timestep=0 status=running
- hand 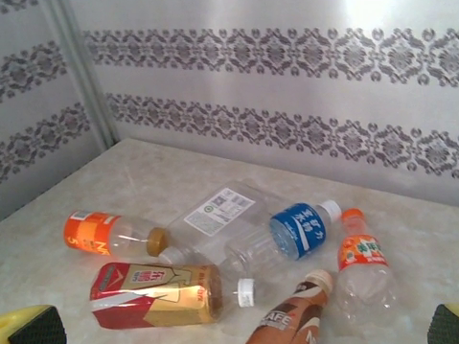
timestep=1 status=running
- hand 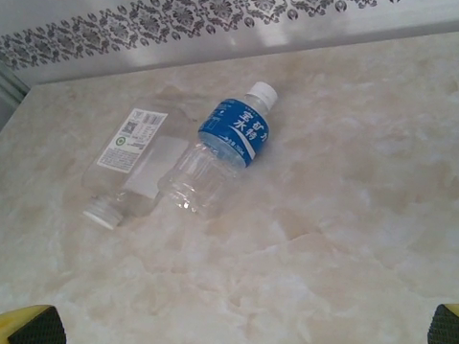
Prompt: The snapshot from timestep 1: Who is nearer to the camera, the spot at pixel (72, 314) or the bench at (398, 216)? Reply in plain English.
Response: It looks like the bench at (398, 216) is nearer.

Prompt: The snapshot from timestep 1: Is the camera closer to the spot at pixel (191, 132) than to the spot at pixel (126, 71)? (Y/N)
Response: Y.

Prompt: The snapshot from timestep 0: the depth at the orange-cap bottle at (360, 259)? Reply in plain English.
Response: Close to 39.9 centimeters.

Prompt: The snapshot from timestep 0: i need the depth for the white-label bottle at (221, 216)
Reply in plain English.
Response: Its depth is about 50.8 centimeters.

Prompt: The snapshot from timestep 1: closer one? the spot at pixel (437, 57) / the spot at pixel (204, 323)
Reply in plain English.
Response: The spot at pixel (204, 323), I think.

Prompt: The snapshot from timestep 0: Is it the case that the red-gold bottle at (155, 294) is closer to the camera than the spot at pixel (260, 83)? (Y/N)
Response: Y.

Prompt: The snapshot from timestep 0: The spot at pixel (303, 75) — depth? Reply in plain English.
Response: 56.2 centimeters or so.

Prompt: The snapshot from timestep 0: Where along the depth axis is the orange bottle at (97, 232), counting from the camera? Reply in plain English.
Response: It's 52.4 centimeters away.

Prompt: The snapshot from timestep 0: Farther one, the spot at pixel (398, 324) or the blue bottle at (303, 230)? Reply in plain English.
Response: Probably the blue bottle at (303, 230).

